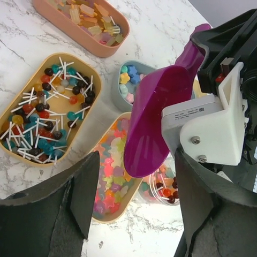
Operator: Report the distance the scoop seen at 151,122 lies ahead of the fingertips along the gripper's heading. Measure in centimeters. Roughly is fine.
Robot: roughly 3 centimeters
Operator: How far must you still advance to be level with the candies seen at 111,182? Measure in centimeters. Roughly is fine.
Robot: roughly 8 centimeters
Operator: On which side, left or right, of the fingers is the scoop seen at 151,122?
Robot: right
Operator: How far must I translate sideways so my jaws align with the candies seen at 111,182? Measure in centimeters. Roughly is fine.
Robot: left: 4 centimeters
